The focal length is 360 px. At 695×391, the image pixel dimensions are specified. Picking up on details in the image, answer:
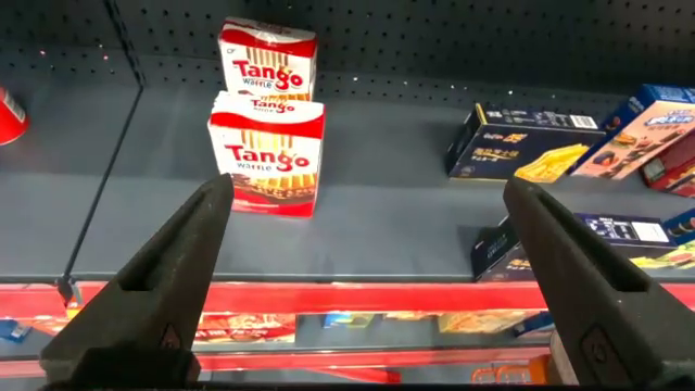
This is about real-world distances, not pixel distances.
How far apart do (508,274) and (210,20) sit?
1.570ft

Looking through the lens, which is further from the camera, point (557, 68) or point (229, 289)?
point (557, 68)

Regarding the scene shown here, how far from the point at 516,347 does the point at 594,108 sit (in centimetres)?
59.1

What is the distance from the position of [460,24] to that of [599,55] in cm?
23.3

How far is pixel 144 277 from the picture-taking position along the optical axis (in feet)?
0.261

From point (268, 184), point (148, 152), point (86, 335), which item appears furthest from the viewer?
point (148, 152)

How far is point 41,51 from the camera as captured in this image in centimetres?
47.3

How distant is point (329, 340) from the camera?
32.31 inches

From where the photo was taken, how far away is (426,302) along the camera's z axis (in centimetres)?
42.3

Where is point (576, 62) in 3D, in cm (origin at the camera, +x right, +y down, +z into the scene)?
(35.7, -21.0, 54.1)

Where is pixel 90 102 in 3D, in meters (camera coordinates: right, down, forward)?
(-0.360, -0.136, 0.500)

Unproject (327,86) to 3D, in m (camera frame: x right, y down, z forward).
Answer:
(-0.027, -0.179, 0.569)

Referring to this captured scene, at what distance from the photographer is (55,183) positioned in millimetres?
421

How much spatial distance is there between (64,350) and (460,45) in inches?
21.95

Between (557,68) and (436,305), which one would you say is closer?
(436,305)

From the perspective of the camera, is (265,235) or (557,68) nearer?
(265,235)

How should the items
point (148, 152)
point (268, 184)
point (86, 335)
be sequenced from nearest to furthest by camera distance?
point (86, 335), point (268, 184), point (148, 152)

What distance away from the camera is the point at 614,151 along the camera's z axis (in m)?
0.496

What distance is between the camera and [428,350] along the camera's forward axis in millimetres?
847

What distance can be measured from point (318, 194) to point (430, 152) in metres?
0.195

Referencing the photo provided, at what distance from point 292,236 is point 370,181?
0.137 meters

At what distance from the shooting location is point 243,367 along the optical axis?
0.776 m

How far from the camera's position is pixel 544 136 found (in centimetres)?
44.7
